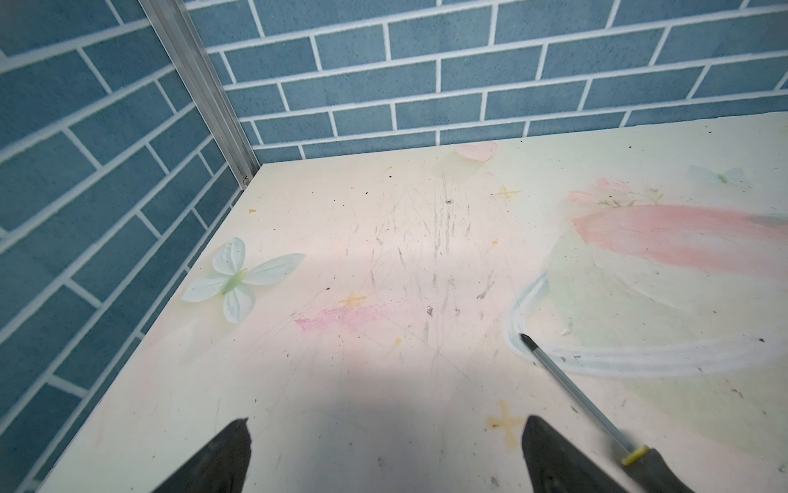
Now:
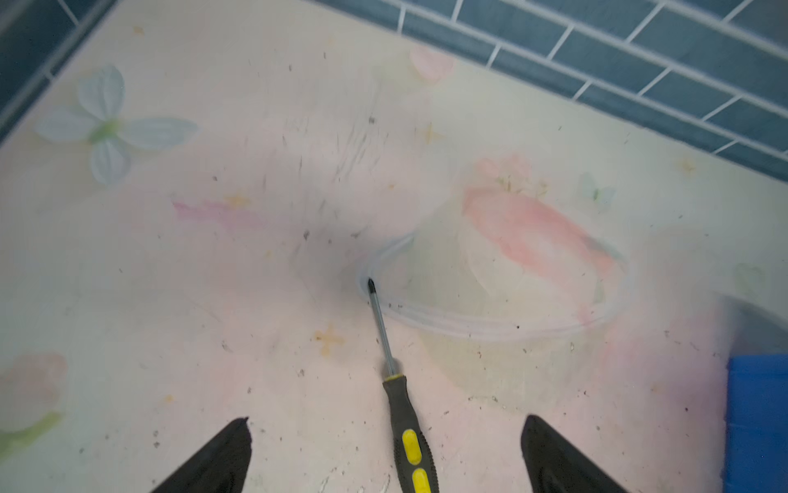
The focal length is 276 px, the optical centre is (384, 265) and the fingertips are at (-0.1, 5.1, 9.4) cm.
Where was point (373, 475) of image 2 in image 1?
out of view
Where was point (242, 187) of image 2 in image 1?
[353, 288]
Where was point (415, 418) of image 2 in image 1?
out of view
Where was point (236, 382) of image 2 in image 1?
out of view
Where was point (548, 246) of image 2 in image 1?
[713, 240]
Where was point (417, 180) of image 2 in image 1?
[517, 230]
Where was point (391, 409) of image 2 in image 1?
out of view
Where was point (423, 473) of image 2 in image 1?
out of view
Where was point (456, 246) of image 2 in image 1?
[600, 272]
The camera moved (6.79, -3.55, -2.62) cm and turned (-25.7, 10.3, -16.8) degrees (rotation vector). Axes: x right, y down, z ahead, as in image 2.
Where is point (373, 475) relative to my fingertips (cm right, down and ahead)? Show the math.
Same point in image 1: out of view, so can't triangulate
Depth by eye: about 19.7 cm
Right of the camera: about -0.8 cm
Down from the camera: about 13.9 cm
From the fingertips = (right, down, depth) - fingertips = (-0.8, 13.9, 19.7) - (-0.1, 5.1, 9.4) = (-0.7, 8.8, 10.3) cm
Between the fingers? no
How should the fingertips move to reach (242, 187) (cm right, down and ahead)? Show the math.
Same point in image 1: (353, 288)
Lens distortion: small
Without the rotation = (353, 288) rotated by (25.7, -10.3, 16.8) degrees = (310, 140)
Shift in x = 310 - 242 = 68 px
Pixels from centre = 310 - 384 = -74 px
Depth = (focal length * move right - pixels from centre * move ahead) / shift = (276 * 6.79 - (-74) * (-2.62)) / 68 = (1874.04 - 193.88) / 68 = 1680.16 / 68 = 24.7 cm
Right of the camera: about -12.8 cm
Down from the camera: about -6.6 cm
From the fingertips = (right, down, depth) - fingertips = (-12.8, -6.6, 24.7) - (-0.1, 5.1, 9.4) = (-12.7, -11.7, 15.3) cm
Between the fingers? no
